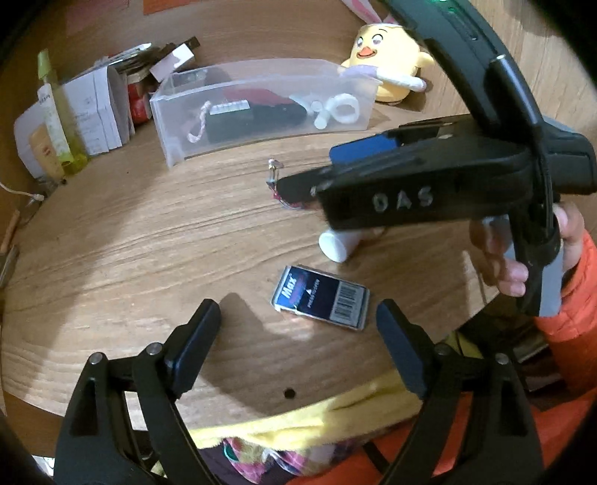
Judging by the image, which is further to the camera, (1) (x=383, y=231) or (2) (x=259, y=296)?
(1) (x=383, y=231)

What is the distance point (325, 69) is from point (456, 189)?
37.7 centimetres

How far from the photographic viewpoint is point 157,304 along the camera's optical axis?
0.397 ft

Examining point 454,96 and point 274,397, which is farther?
point 454,96

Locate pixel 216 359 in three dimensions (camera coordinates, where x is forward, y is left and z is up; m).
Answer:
(0.106, 0.044, -0.064)

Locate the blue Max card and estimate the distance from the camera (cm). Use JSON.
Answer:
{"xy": [320, 297], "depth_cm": 12.7}

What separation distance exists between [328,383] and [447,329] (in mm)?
86

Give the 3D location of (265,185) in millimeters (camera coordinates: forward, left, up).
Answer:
(193, 28, 48)

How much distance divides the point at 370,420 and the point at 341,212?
104 millimetres

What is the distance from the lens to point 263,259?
0.482ft

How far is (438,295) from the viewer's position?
0.442ft

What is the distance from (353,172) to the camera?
0.262 feet

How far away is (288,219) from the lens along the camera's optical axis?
16.9 centimetres

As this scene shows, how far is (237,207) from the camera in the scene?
0.574 feet

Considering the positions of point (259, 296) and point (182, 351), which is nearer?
point (182, 351)

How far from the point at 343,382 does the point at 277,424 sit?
0.041m

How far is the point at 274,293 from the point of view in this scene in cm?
12.8

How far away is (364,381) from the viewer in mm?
102
